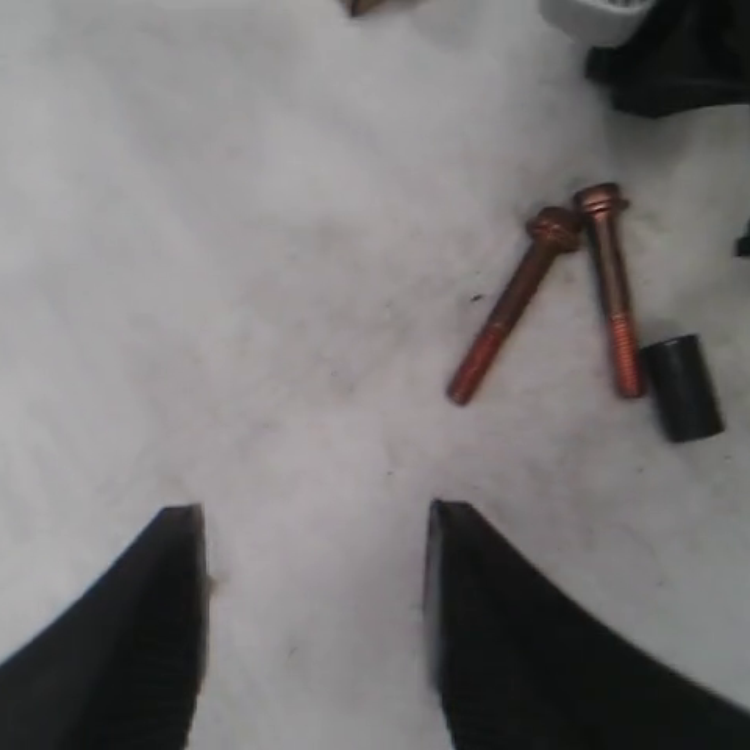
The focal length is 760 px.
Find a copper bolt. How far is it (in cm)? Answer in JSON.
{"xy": [552, 230], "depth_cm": 26.6}
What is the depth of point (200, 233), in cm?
27.3
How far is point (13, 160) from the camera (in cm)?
27.3
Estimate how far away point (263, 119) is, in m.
0.28
